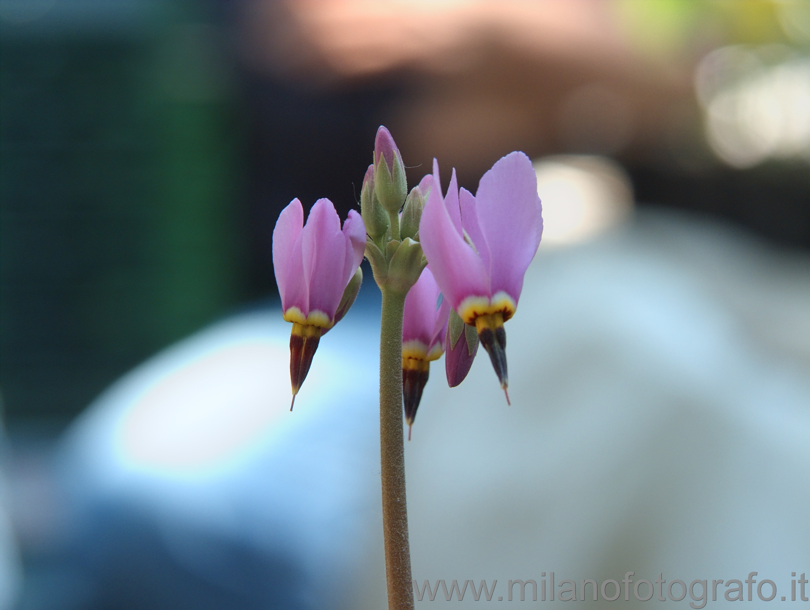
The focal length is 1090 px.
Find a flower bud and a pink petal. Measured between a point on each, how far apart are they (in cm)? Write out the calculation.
Flower bud: at (389, 172), depth: about 11.2 cm
Pink petal: at (510, 220), depth: about 10.7 cm
Offset in the image plane: about 1.3 cm
Depth offset = 11.2 - 10.7 = 0.5 cm
Total distance = sqrt(offset in the image plane^2 + depth offset^2) = sqrt(1.3^2 + 0.5^2) = 1.4 cm
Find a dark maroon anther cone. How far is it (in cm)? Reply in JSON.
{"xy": [301, 354], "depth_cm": 10.9}
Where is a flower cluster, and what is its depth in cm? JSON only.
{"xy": [402, 256], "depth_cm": 10.4}
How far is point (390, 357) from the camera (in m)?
0.100
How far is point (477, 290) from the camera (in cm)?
10.5
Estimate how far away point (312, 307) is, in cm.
11.0
